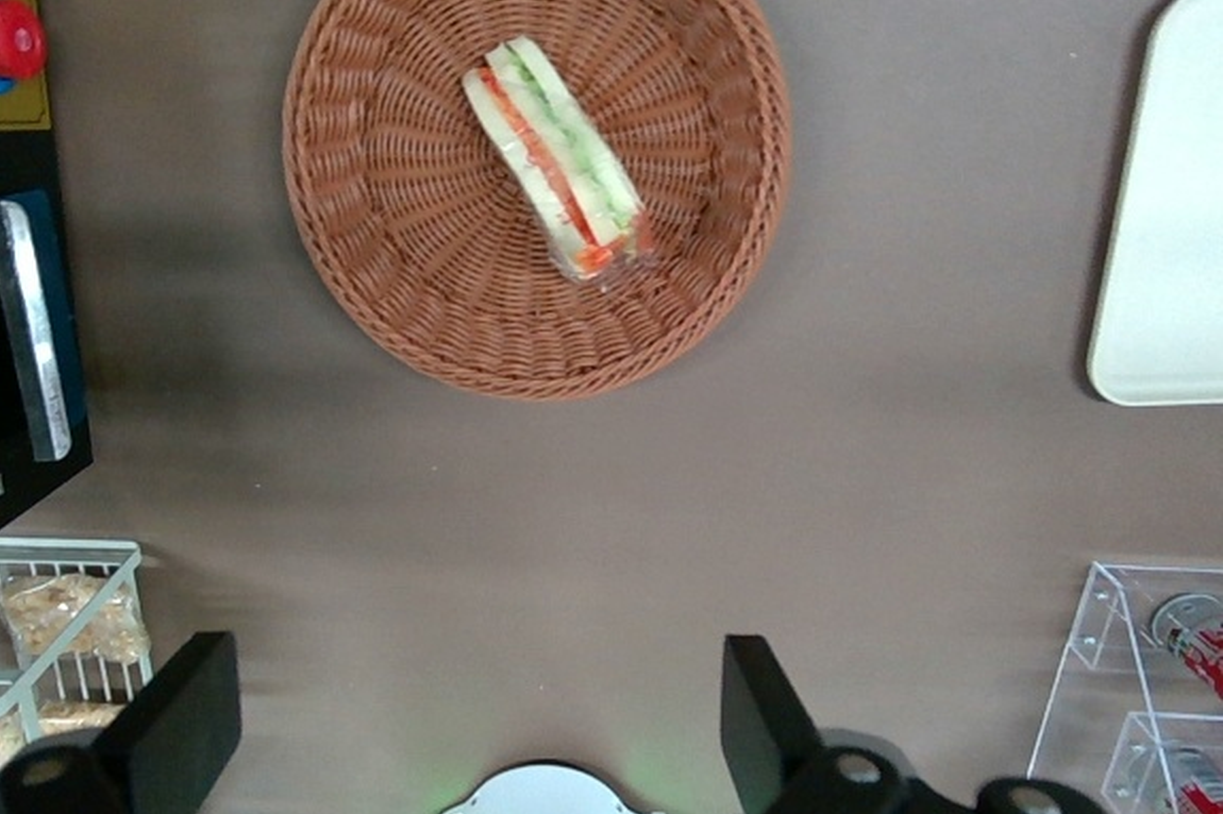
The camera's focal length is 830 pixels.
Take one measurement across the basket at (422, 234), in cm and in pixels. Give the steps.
Real span ≈ 28.9 cm
Edge pixels: (283, 138), (788, 138)
Span in the image = 788 - 283 = 505 px
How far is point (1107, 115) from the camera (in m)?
0.50
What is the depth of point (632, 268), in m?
0.54
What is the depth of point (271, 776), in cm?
71.8
